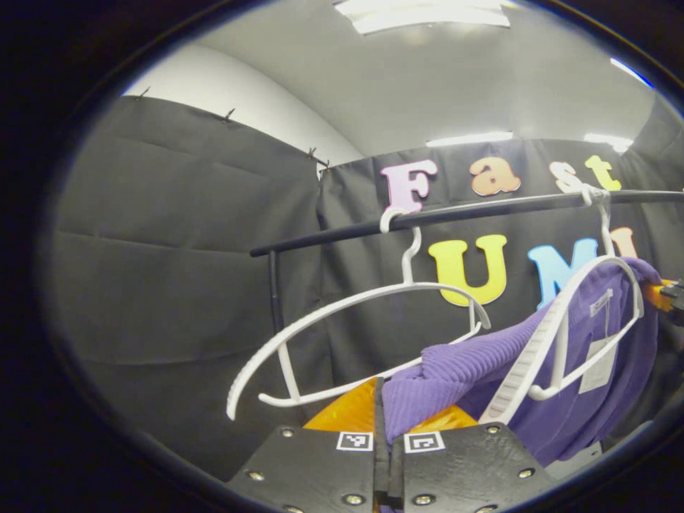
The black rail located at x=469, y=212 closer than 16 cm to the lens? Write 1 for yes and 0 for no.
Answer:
0
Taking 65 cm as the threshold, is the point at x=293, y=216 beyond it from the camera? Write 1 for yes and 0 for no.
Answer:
1
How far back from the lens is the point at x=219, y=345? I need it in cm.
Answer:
About 65.6 cm from the camera.
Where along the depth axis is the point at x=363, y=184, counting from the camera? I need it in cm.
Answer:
It's roughly 121.0 cm from the lens.
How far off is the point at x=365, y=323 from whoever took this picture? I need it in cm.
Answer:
The point at x=365, y=323 sits about 92.3 cm away.
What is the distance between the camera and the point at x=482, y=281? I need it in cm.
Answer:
That's 73.6 cm.
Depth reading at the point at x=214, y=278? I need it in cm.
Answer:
It's 72.5 cm away.
